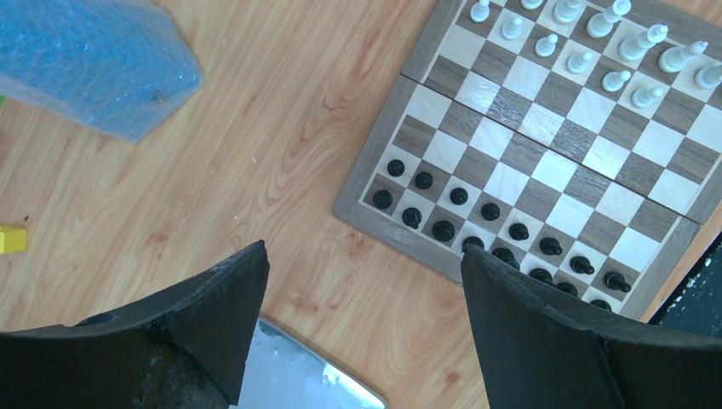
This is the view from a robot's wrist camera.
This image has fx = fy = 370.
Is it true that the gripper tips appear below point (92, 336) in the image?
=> No.
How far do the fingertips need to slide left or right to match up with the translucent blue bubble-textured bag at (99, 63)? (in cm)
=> 20.7 centimetres to the left.
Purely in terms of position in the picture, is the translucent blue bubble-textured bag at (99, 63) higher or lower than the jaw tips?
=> The translucent blue bubble-textured bag at (99, 63) is higher in the picture.
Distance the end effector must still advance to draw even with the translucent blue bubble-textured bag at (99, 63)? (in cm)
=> Roughly 18.2 centimetres ahead of the tips.
